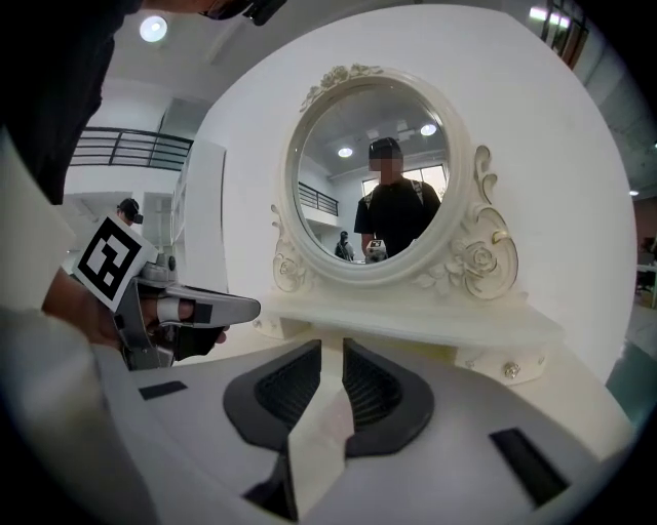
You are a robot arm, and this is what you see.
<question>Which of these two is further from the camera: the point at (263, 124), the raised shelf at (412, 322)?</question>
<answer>The point at (263, 124).</answer>
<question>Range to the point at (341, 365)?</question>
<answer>0.270 m or so.</answer>
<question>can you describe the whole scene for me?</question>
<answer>a gripper with two black ridged fingers faces a cream-white dressing table with a round mirror in a carved frame. on the left, a hand holds another gripper-like device with a black and white square marker on it. the room around it is bright, with white walls, ceiling lights and a dark railing up high.</answer>
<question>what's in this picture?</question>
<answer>a gripper with black fingers is pointed at a white vanity with an ornate round mirror, which reflects a person in a black shirt and cap.</answer>
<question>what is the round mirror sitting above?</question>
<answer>it's right above the white shelf of the vanity.</answer>
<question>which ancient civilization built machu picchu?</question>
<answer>the inca built it in the 15th century.</answer>
